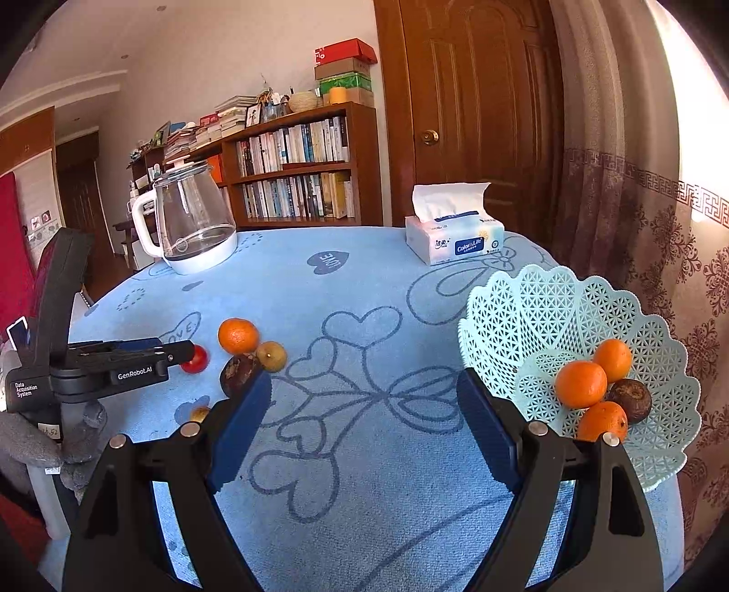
shallower of the pale green lattice basket at pixel 570,319 and the spot at 310,85: pale green lattice basket at pixel 570,319
range to the spot at 370,94 (mm): 1031
the spot at 287,125/the tomato at pixel 197,360 closer to camera: tomato at pixel 197,360
distance from camera to the spot at 397,460 (mm): 151
